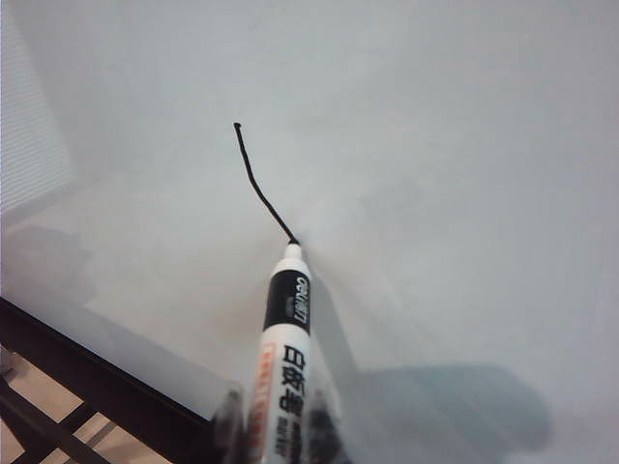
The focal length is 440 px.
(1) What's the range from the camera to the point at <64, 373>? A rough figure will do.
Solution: 18 in
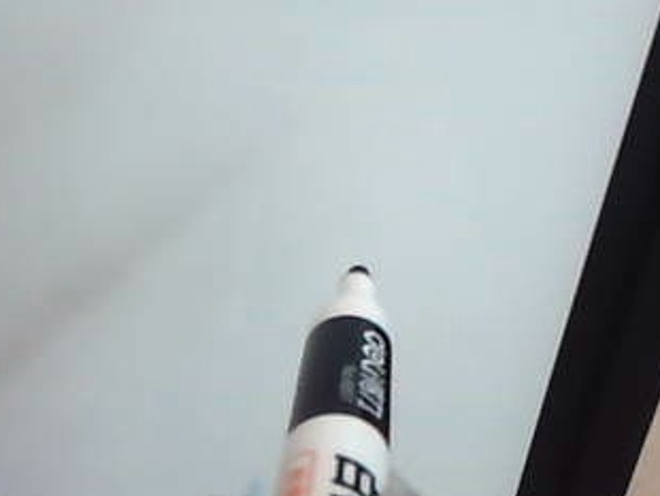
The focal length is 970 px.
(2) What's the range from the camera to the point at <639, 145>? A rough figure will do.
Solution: 12 in
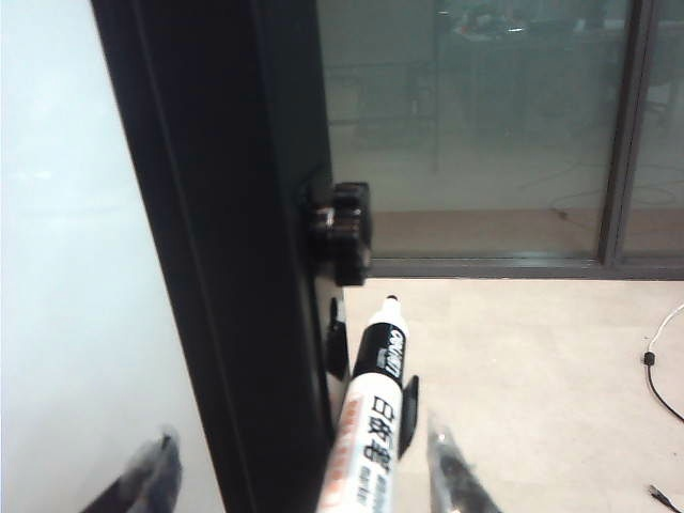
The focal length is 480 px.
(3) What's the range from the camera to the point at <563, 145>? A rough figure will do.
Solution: 64 in
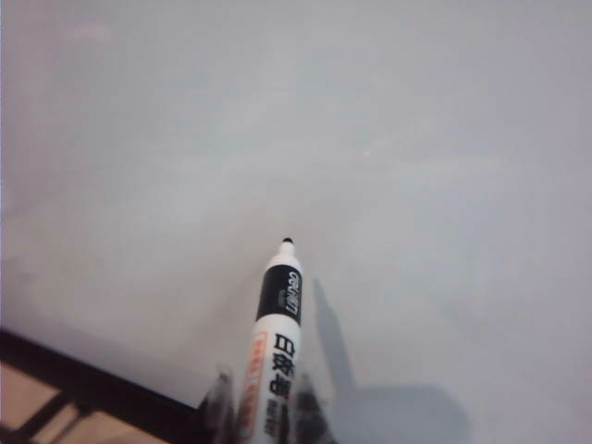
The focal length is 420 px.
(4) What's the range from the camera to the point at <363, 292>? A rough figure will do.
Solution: 9 in
